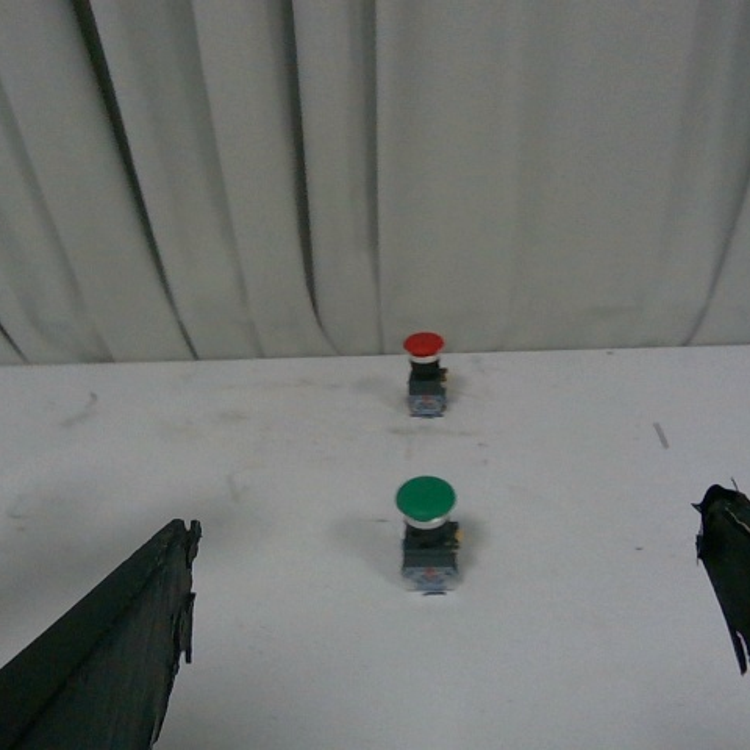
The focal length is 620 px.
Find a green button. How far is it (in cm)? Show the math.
Location: (425, 499)
Endpoints: (397, 498), (455, 498)
Apparent span = 455 - 397 = 58 px
Actual span ≈ 3.7 cm
Depth = focal length * actual span / apparent span = 620 * 3.7 / 58 = 39.6 cm
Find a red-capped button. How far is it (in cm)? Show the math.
Location: (422, 344)
Endpoints: (403, 344), (442, 344)
Apparent span = 442 - 403 = 39 px
Actual span ≈ 3.6 cm
Depth = focal length * actual span / apparent span = 620 * 3.6 / 39 = 57.2 cm
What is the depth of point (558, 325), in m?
0.672
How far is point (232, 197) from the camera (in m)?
0.614
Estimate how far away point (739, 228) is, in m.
0.578
